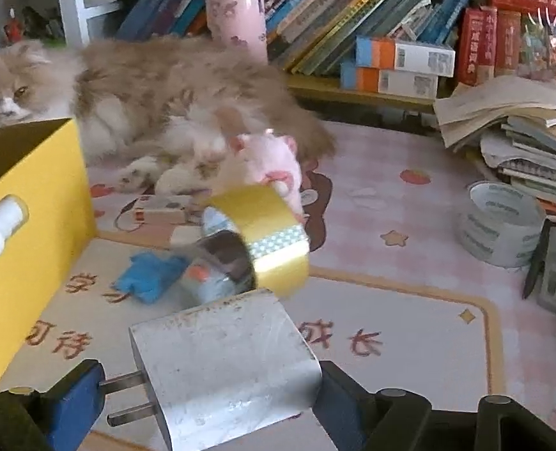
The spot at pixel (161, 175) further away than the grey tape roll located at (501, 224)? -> Yep
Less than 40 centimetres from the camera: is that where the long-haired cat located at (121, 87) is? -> Nope
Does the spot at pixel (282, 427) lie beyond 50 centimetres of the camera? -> Nope
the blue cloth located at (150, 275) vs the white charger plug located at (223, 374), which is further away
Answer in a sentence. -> Ranking the blue cloth located at (150, 275) and the white charger plug located at (223, 374) by depth, the farther comes out as the blue cloth.
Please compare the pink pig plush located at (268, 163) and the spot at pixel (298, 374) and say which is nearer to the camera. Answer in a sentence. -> Between the pink pig plush located at (268, 163) and the spot at pixel (298, 374), the lens is nearest to the spot at pixel (298, 374).
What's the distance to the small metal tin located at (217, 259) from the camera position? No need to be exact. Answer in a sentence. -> Seen from the camera, the small metal tin located at (217, 259) lies at a depth of 33 centimetres.
